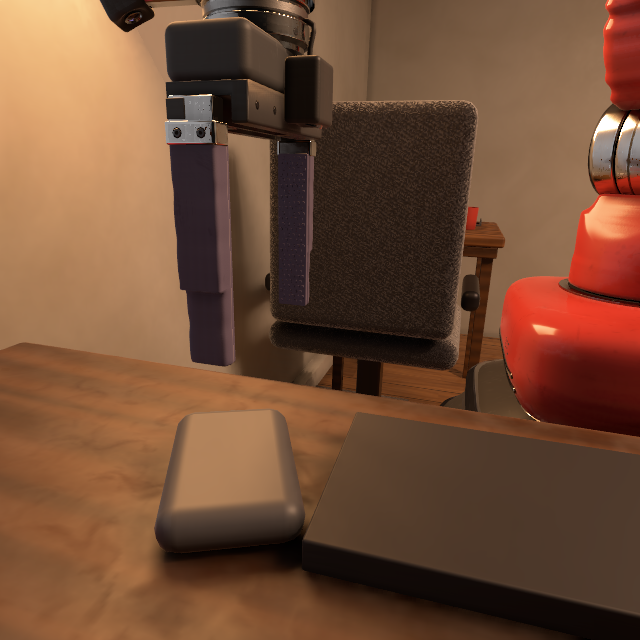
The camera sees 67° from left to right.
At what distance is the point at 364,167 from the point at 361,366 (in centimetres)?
68.6

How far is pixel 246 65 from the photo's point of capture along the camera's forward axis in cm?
23.3

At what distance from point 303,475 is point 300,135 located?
244mm

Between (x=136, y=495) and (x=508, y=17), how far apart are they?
308.2cm

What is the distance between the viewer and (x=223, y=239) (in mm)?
250

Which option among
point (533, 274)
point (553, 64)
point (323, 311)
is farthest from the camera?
point (533, 274)

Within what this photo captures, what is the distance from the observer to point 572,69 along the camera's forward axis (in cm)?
257.2

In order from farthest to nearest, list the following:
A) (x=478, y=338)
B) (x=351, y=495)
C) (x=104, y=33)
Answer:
(x=478, y=338)
(x=104, y=33)
(x=351, y=495)

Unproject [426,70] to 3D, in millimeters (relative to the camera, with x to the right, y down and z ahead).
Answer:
(616, -1444, 2775)

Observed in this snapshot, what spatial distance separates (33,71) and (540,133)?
266.7 centimetres

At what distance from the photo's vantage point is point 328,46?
2096 millimetres

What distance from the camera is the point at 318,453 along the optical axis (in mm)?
390

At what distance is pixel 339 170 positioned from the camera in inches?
47.26

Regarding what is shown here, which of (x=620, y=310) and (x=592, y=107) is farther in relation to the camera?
(x=592, y=107)

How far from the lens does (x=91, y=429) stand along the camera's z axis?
41.6cm

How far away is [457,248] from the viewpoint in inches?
46.47

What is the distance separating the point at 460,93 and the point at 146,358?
2.482 meters

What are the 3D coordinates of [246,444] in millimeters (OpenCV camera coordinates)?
(-53, 90, 345)

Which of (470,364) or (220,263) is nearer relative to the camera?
(220,263)

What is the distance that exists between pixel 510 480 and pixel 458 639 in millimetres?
119

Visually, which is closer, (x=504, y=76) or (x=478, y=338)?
(x=478, y=338)

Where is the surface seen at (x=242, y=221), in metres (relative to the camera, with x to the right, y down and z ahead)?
(-0.239, -0.303, 1.477)

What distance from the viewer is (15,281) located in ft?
2.440
